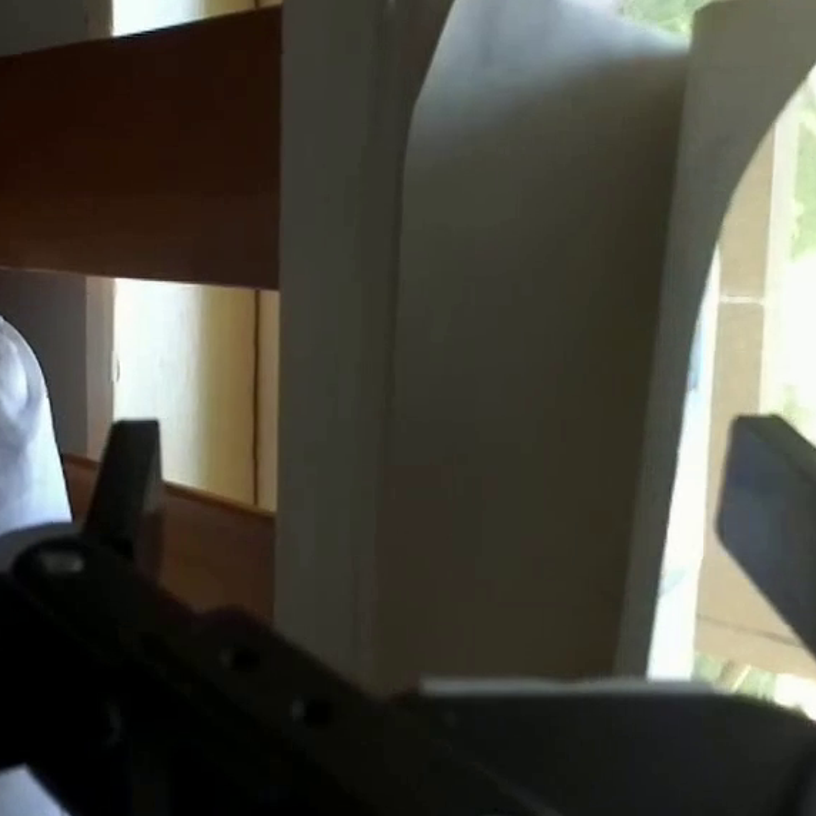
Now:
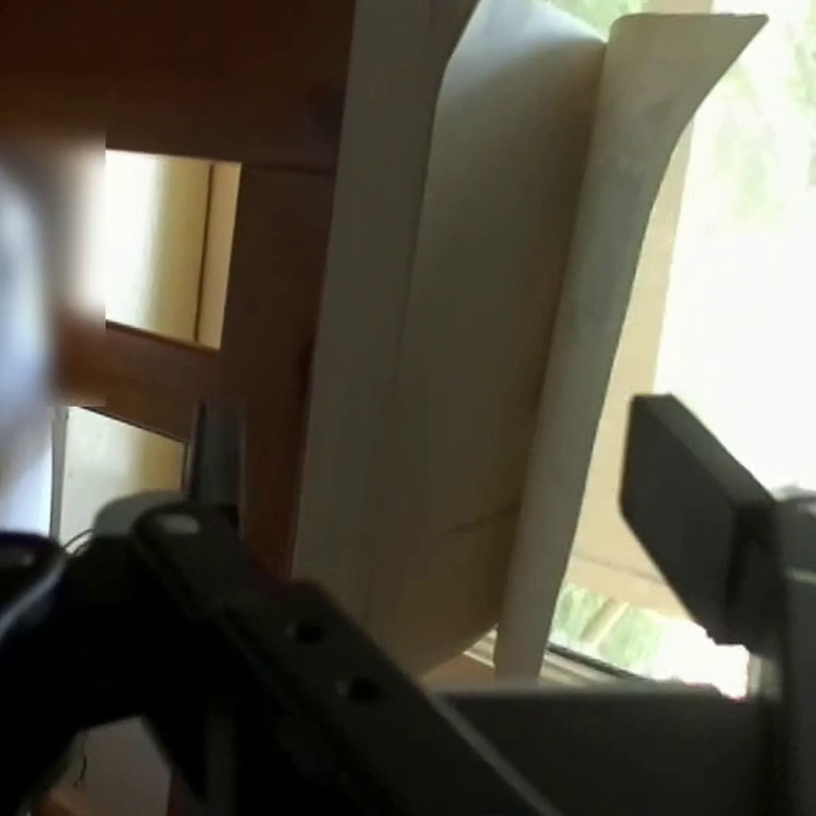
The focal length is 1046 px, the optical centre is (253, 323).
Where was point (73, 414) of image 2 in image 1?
hidden
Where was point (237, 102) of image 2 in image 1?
[274, 213]
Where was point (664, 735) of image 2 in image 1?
on the gripper
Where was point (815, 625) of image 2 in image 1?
on the gripper
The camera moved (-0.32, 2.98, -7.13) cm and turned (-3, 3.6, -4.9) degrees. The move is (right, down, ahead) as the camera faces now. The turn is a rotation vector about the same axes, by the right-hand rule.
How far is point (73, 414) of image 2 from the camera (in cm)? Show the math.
Match in image 1: hidden, so can't triangulate
Depth ~ 49.9 cm
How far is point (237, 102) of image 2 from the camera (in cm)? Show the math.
Match in image 1: (274, 213)
Lens distortion: small
With the camera's turn undone = (274, 213) rotated by (3, -3.6, 4.9) degrees = (220, 157)
Shift in y = 157 - 102 = 55 px
Pixels from centre = 157 - 323 = -166 px
Depth = (focal length * move down - pixels from centre * move ahead) / shift = (1046 * 2.98 - (-166) * (-7.13)) / 55 = (3117.08 - 1183.58) / 55 = 1933.5 / 55 = 35.2 cm
